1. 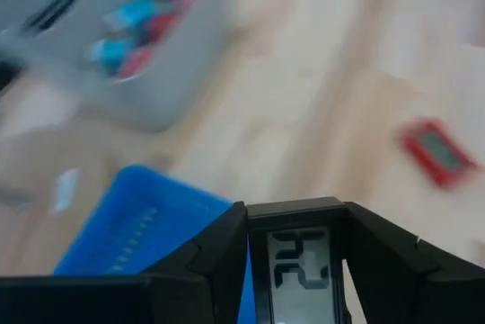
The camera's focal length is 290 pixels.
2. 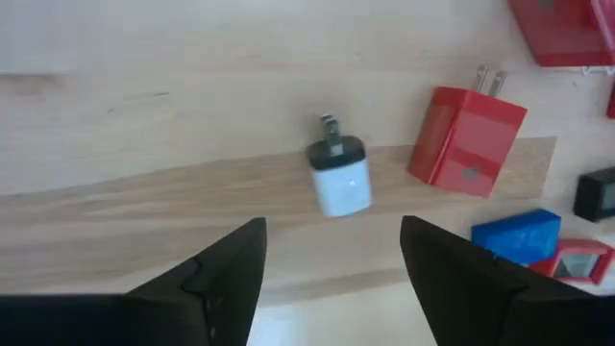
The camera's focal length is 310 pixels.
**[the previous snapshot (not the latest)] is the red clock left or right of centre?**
Right

